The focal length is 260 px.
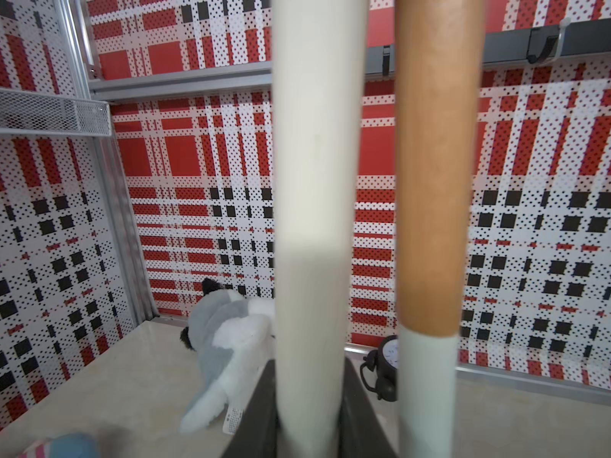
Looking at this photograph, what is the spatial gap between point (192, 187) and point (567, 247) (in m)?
0.643

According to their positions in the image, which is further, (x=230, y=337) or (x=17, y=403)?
(x=17, y=403)

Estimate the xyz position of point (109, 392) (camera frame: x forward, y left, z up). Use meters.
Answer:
(0.419, 0.318, -0.247)

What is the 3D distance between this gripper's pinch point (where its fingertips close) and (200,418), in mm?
312

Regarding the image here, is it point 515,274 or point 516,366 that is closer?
point 515,274

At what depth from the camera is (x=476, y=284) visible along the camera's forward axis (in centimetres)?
44.1

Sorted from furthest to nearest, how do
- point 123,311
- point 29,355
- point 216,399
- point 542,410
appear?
1. point 123,311
2. point 29,355
3. point 542,410
4. point 216,399

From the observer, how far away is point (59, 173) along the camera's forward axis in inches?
18.18

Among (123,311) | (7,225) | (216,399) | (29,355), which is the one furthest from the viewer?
(123,311)

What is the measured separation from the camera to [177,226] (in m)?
0.555

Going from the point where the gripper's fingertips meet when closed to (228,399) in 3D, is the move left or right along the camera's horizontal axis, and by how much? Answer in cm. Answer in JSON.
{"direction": "left", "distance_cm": 10.2}

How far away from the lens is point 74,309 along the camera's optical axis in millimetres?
500

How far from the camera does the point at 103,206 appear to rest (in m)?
0.539

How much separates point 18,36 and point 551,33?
0.735 meters

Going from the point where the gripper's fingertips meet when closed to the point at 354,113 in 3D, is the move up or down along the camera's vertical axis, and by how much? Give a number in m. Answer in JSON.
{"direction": "up", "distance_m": 0.070}

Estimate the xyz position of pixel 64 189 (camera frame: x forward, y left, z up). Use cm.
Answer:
(47.0, 43.9, 6.8)

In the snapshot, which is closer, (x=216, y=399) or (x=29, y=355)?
(x=216, y=399)

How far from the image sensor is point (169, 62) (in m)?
0.449

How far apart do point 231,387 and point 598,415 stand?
508mm

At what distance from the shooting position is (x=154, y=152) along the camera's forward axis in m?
0.511

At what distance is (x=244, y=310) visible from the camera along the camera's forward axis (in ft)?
1.369

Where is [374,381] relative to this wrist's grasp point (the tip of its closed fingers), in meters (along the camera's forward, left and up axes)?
(0.322, -0.111, -0.181)

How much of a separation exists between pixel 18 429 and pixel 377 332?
579 millimetres

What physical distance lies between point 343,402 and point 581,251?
505mm

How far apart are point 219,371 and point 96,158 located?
46.0cm

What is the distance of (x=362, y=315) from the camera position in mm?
519

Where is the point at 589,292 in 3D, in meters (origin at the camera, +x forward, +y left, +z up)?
(0.397, -0.439, -0.093)
